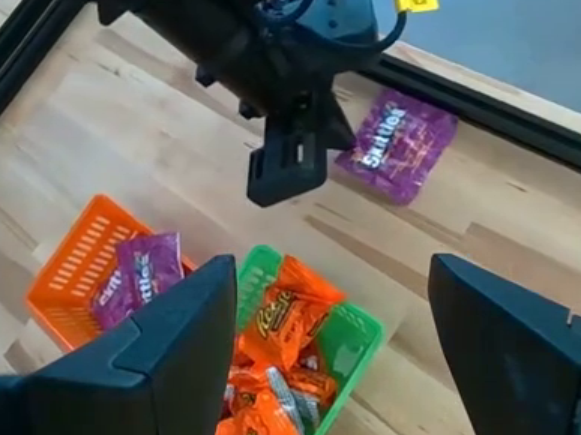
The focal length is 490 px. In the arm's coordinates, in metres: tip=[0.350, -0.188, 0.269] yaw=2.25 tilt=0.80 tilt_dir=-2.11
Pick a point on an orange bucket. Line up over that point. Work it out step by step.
Orange bucket: at (78, 269)
Where the gripper would land: (440, 352)
Error right in the picture ≈ -0.303 m
Error up in the picture ≈ 0.072 m
Picture right, in the arm's axes = (cos(yaw), sin(yaw)) = (cos(2.25), sin(2.25)) = (-0.628, 0.778)
Picture up, in the arm's axes = (-sin(yaw), cos(yaw)) = (-0.778, -0.628)
Move = error right · picture right + error up · picture up = -0.303 · (-0.628, 0.778) + 0.072 · (-0.778, -0.628) = (0.134, -0.281) m
Goal = tip + move = (0.350, -0.188) + (0.134, -0.281) = (0.484, -0.469) m
Distance to move = √(0.134² + (-0.281)²) = 0.311 m
Lined up before moving (within 0.02 m)? 0.311 ≥ 0.02, so no
